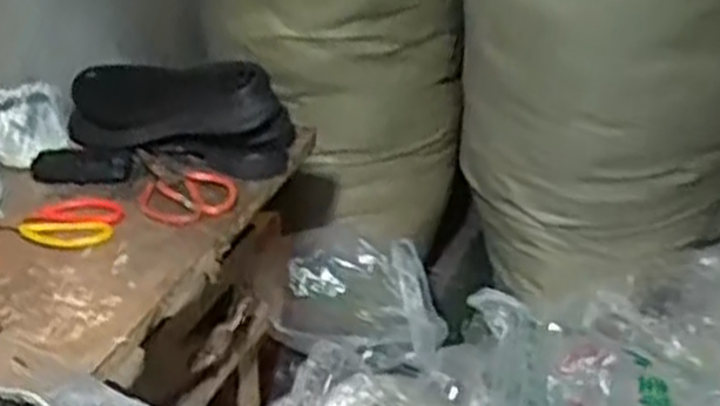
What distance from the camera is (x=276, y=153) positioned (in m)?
1.139

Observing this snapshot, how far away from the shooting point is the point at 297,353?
1.386m

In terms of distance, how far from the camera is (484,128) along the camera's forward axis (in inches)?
59.96

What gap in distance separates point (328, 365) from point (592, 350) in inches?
15.12

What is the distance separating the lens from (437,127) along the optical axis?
1.554m

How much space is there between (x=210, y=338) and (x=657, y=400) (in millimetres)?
598

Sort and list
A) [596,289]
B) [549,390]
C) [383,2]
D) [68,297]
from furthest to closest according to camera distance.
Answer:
[596,289] → [383,2] → [549,390] → [68,297]

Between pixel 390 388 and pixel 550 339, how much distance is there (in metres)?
0.248

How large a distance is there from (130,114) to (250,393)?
0.421 metres

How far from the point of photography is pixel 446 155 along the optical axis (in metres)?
1.596

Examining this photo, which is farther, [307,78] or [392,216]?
[392,216]

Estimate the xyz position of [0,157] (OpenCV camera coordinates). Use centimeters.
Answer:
(-44.6, -5.6, 108.1)

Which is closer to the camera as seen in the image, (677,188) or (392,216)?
(677,188)

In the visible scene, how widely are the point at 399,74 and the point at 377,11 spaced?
12.4cm

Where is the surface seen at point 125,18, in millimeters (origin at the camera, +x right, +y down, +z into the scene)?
(-381, -300, 1410)

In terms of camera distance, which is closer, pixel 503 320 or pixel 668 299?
pixel 503 320

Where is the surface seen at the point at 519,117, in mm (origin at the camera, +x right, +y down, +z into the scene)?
(263, -140, 1449)

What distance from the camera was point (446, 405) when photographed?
1258mm

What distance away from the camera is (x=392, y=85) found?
1482mm

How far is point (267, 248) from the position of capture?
4.743 feet

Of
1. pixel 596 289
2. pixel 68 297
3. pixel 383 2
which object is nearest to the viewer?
pixel 68 297

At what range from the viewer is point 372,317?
4.402 ft

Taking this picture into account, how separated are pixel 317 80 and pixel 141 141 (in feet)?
1.242
